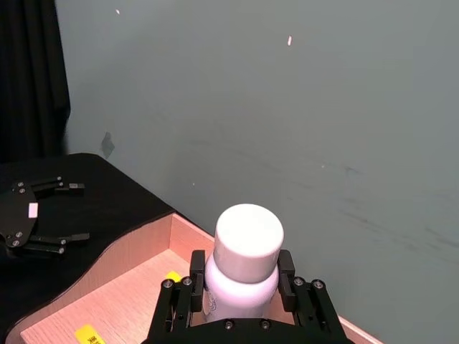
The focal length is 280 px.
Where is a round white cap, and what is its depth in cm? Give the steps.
Position in the image: (249, 232)
Edge pixels: (239, 282), (255, 205)
Size in pixels = sqrt((255 - 239)**2 + (282 - 205)**2) = 79 px
Real size ~ 3.8 cm
Depth = focal length * real size / size in pixels = 280 * 3.8 / 79 = 13.5 cm
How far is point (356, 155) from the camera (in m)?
0.360
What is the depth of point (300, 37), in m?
0.373
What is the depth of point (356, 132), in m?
0.353
